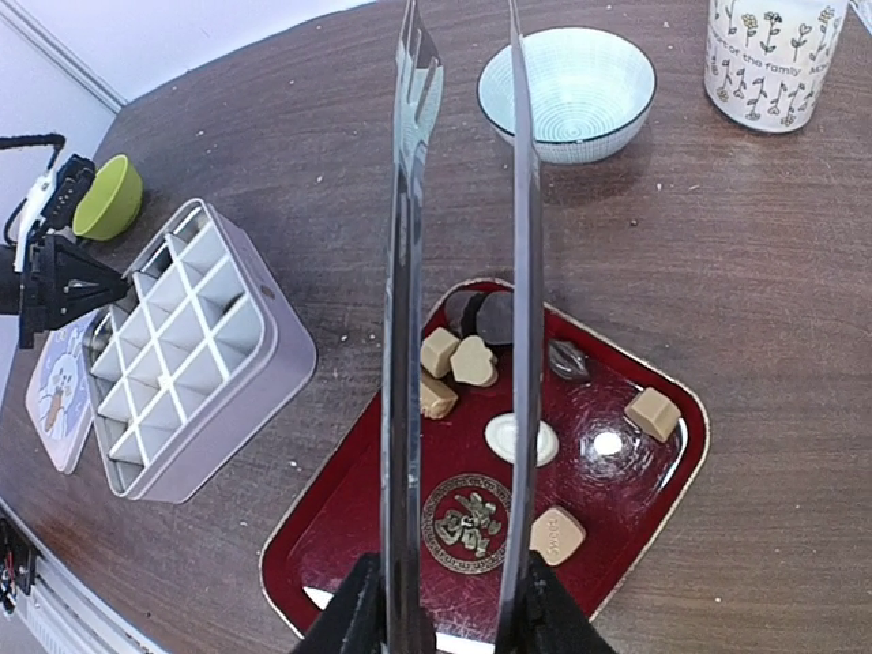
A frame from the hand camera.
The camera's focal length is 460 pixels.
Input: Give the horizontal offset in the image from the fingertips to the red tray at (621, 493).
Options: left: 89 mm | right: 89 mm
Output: right: 89 mm
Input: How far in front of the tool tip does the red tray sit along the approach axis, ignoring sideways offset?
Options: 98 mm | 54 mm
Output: 98 mm
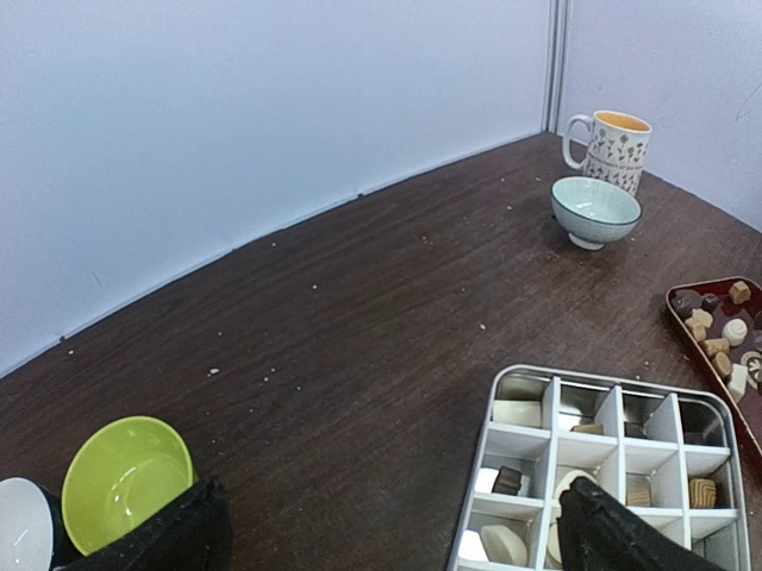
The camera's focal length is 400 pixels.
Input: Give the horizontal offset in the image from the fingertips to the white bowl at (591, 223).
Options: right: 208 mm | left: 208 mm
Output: right: 208 mm
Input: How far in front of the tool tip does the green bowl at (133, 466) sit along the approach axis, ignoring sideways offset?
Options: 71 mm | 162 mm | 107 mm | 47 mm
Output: 107 mm
